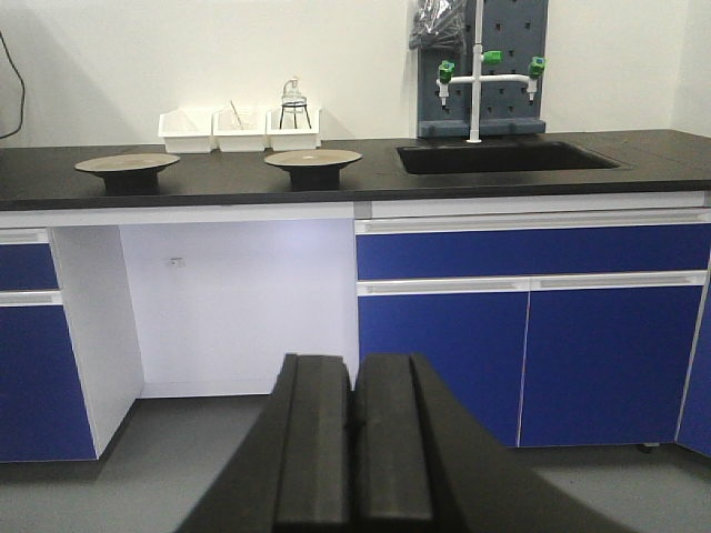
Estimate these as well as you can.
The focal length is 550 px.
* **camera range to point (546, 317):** 124 cm
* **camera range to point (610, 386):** 130 cm
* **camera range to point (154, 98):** 179 cm
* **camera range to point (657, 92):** 180 cm
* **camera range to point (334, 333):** 166 cm
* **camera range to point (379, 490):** 8 cm
